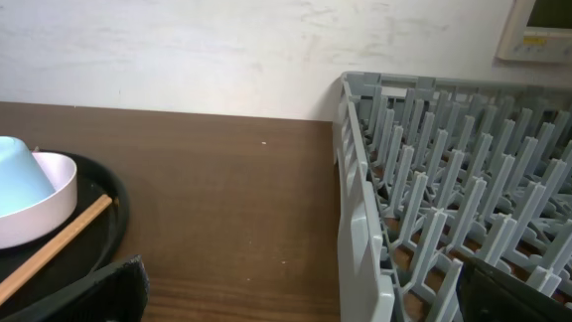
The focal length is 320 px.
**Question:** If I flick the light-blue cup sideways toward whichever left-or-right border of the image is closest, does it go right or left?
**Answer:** left

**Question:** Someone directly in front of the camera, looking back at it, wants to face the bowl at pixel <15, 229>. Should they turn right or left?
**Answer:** right

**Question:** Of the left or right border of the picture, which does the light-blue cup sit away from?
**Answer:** right

